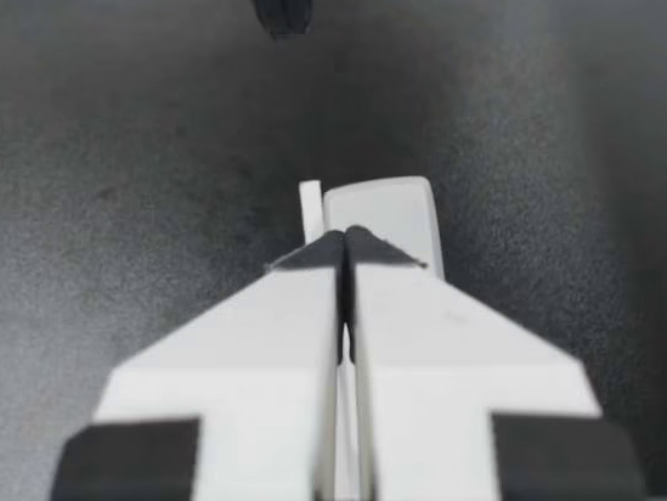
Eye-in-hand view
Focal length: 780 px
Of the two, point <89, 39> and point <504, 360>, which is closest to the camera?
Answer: It's point <504, 360>.
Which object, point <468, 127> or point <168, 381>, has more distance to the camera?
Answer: My answer is point <468, 127>.
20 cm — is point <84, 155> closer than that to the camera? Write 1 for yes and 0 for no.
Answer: 0
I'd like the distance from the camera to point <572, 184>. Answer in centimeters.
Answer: It's 33.9 cm away.
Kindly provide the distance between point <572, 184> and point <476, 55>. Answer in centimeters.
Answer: It's about 8.2 cm.
